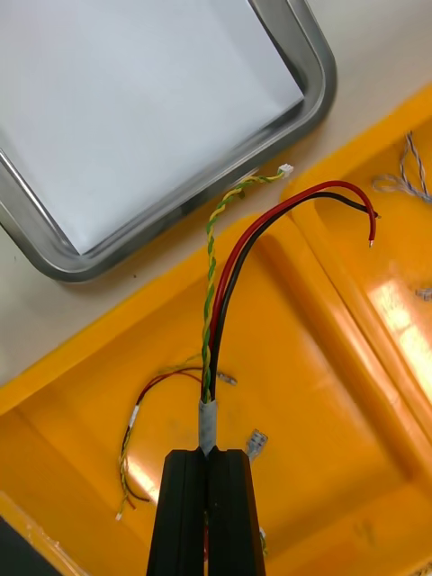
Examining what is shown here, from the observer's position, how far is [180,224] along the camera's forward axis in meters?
0.290

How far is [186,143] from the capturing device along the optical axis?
0.895ft

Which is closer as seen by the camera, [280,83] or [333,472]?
[280,83]

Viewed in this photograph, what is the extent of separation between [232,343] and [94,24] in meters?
0.266

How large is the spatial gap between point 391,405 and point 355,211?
6.04 inches

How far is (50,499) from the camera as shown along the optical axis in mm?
302

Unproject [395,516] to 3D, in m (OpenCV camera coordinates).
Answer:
(0.181, 0.221, 0.339)

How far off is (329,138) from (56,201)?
0.725 feet

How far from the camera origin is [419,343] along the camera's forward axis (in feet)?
1.050

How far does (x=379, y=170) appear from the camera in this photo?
28.3 cm

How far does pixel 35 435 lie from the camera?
0.324 meters

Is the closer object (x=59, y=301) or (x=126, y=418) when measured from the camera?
(x=59, y=301)

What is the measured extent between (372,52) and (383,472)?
377 millimetres

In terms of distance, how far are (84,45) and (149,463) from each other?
0.357m

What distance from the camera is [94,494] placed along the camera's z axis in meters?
0.344

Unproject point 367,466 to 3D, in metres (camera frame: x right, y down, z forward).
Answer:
(0.159, 0.178, 0.351)

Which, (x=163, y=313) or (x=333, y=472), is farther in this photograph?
(x=333, y=472)

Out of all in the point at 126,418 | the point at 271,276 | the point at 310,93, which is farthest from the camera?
the point at 126,418

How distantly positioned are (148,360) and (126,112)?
0.663ft

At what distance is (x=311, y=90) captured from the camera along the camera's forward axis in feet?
0.829

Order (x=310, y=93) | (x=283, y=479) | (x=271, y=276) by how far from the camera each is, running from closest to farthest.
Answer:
(x=310, y=93) < (x=271, y=276) < (x=283, y=479)

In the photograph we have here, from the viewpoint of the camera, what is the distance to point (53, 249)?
0.910 feet

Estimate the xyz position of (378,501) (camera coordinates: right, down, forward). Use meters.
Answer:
(0.174, 0.219, 0.359)
